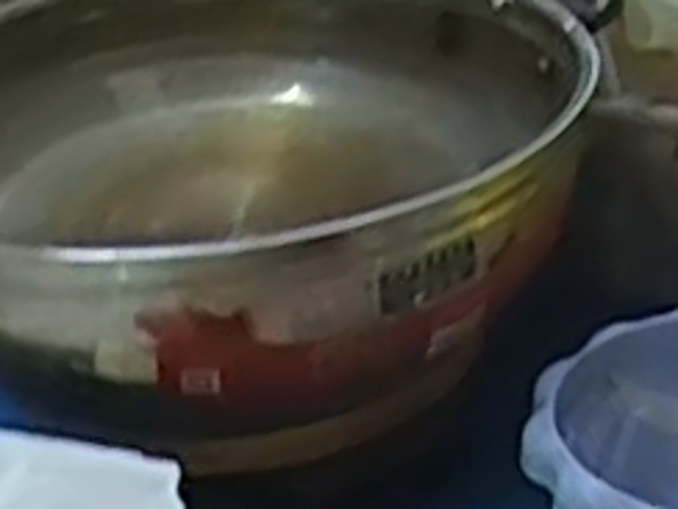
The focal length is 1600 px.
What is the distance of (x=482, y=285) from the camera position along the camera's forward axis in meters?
0.639

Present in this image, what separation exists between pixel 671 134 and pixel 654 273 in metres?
0.107

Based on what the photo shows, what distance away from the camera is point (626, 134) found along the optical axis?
2.739 feet

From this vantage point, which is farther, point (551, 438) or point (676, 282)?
point (676, 282)

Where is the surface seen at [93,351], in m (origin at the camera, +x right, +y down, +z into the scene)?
(-0.093, 0.037, 0.608)

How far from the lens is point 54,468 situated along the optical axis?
58.0 centimetres

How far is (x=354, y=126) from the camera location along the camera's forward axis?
0.752 m

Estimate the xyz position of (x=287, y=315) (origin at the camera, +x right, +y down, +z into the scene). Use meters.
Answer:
(-0.019, 0.023, 0.602)

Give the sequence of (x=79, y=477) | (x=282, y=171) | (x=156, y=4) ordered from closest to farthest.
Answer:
1. (x=79, y=477)
2. (x=282, y=171)
3. (x=156, y=4)

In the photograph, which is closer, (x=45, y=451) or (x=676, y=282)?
(x=45, y=451)

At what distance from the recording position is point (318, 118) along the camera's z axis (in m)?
0.755

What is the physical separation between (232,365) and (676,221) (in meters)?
0.339

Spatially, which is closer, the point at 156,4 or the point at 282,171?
the point at 282,171

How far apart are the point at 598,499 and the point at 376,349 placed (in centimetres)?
11.1

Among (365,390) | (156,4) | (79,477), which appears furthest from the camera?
(156,4)

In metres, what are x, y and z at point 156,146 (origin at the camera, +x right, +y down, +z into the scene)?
(-0.091, -0.054, 0.806)

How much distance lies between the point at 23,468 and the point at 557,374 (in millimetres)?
217

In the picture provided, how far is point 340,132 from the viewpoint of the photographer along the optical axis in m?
0.744

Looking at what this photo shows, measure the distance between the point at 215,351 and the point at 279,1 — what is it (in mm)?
261

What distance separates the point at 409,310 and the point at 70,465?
142mm

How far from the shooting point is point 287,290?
0.609 meters

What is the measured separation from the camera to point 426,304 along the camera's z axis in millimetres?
623

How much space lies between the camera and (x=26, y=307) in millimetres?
616
